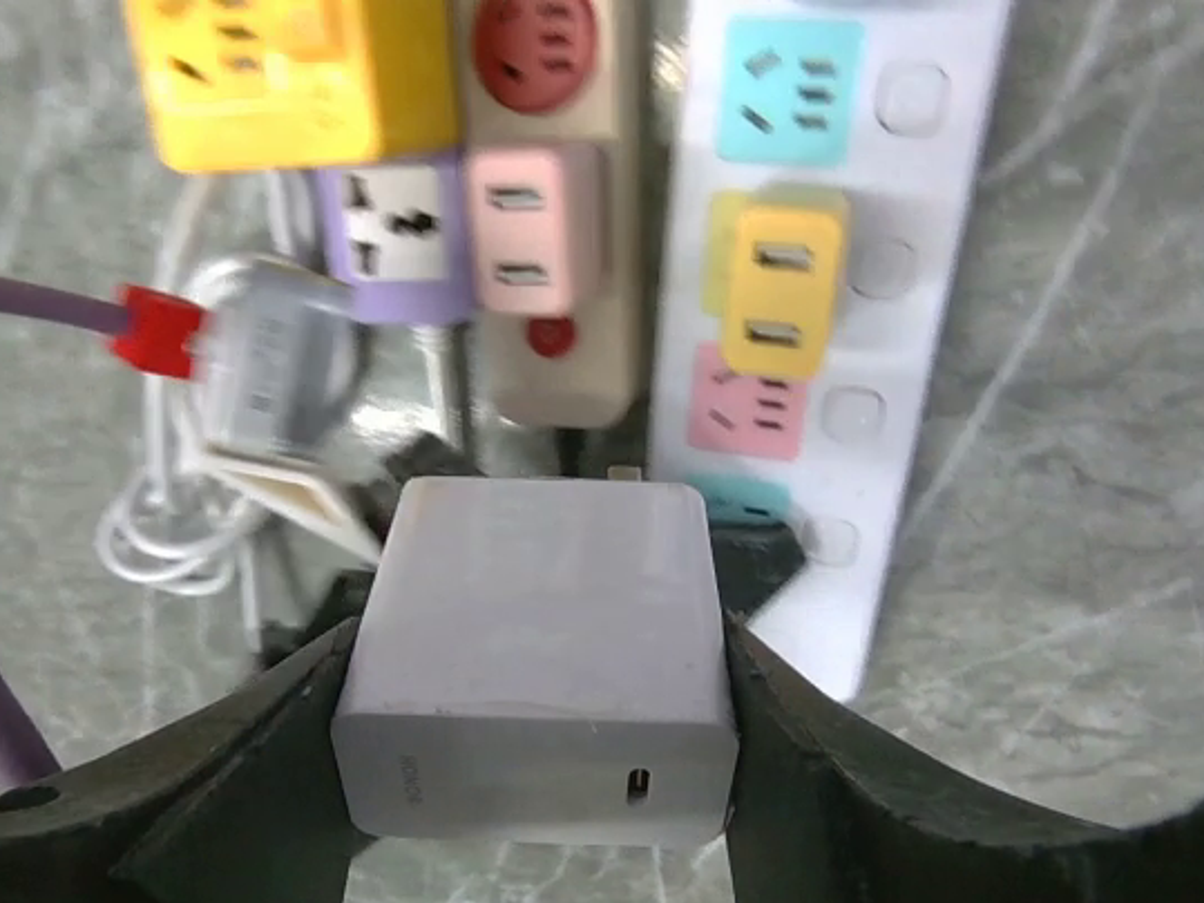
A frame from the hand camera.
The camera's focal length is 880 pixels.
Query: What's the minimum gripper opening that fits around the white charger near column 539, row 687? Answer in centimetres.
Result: 5.4
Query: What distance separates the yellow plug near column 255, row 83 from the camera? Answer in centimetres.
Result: 20.2
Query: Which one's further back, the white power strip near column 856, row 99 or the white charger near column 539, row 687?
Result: white power strip
